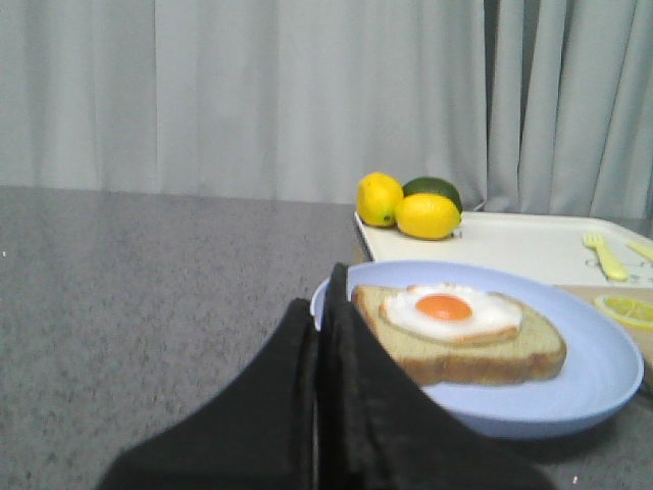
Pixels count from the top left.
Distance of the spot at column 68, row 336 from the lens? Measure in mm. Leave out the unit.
363
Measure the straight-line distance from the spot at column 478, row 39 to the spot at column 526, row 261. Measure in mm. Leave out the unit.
349
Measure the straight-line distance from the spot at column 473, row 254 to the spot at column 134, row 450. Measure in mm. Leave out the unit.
595
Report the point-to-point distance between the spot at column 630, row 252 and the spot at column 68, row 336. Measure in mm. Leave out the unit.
650
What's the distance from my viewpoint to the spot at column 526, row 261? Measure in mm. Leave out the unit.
604
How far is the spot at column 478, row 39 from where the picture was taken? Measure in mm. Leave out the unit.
746
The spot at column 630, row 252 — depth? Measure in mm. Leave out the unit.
656
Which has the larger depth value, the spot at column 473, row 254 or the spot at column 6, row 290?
spot at column 473, row 254
